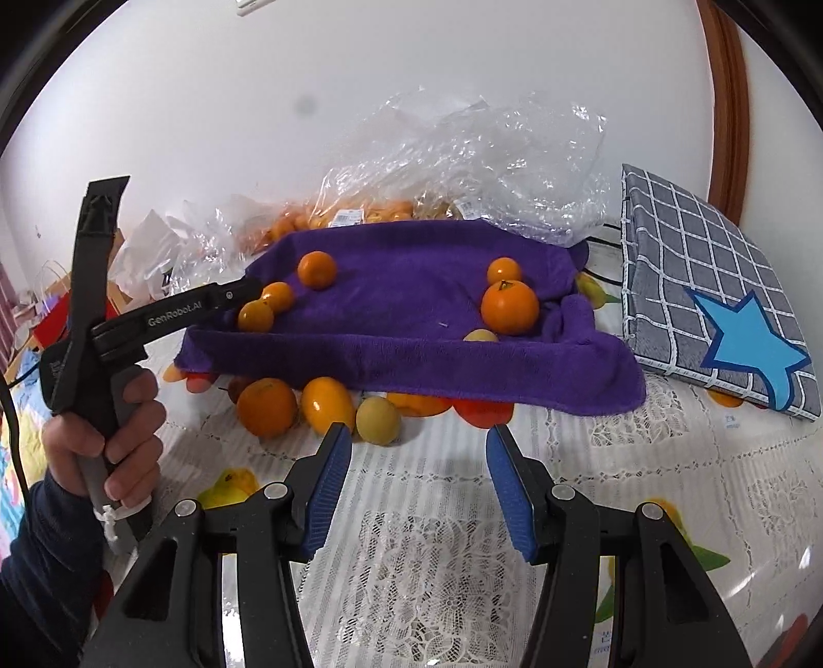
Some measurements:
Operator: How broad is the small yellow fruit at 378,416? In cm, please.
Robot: My estimate is 2.6 cm.
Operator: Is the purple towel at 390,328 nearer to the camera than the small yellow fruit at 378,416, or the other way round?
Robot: The small yellow fruit is closer to the camera.
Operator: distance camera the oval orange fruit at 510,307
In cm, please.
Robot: Somewhere near 21.4 cm.
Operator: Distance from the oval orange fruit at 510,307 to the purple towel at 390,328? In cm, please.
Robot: I'd say 9.8 cm.
